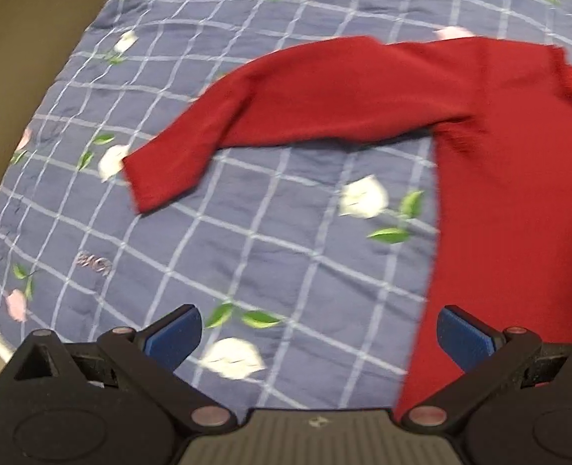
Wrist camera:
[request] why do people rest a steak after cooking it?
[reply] so it keeps its juices
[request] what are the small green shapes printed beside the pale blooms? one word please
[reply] leaves
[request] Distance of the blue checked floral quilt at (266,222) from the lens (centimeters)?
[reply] 37.6
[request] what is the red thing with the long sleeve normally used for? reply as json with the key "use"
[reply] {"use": "wearing on the upper body"}
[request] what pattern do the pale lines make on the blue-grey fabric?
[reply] a grid of checks
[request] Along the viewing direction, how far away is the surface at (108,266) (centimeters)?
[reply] 39.7
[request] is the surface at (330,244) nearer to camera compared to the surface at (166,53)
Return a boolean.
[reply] True
